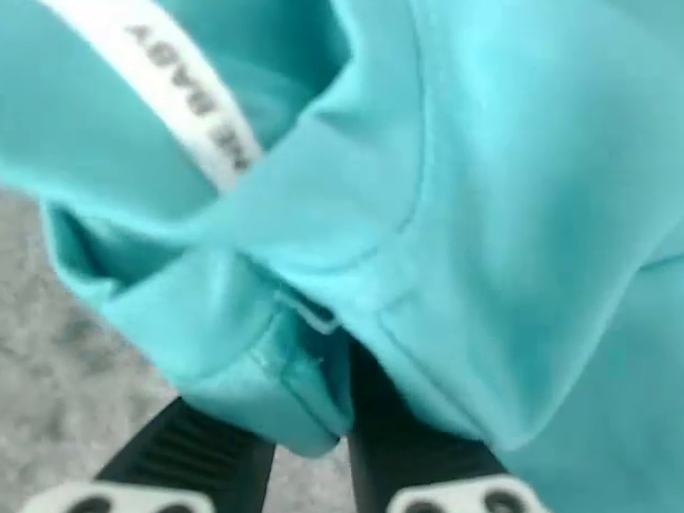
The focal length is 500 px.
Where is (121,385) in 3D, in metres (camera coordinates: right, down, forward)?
(-0.052, 0.031, 0.120)

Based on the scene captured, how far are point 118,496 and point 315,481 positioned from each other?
69 mm

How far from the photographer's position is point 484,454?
8.6 cm

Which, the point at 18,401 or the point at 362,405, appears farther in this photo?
the point at 18,401

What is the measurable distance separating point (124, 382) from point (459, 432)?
0.256ft

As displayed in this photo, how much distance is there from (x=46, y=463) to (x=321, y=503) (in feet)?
0.23

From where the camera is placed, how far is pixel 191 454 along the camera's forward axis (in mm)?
86

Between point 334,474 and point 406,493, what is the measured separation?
0.199 feet

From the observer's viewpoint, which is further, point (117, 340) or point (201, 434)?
point (117, 340)

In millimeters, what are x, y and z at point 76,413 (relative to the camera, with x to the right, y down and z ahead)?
(-64, 38, 122)

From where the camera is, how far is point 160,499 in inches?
2.78

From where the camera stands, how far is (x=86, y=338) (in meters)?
0.12

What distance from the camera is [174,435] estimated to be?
0.09m

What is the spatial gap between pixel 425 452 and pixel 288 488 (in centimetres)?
5.8

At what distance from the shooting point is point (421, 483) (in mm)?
79

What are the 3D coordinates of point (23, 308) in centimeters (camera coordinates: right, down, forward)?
(-7.1, 1.2, 11.4)

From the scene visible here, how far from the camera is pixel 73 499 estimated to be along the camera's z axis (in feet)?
0.23

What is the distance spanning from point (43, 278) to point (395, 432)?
8.2 centimetres

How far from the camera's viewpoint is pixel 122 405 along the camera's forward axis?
122mm

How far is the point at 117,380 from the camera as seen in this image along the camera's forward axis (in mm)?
120
